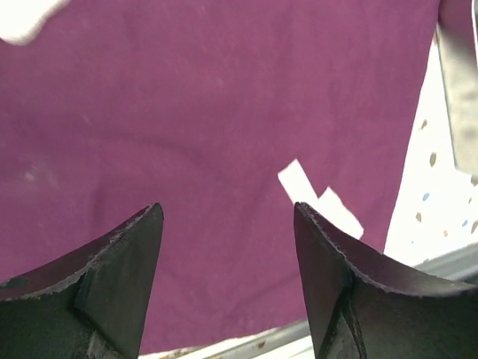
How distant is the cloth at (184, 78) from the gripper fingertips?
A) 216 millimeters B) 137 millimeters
B
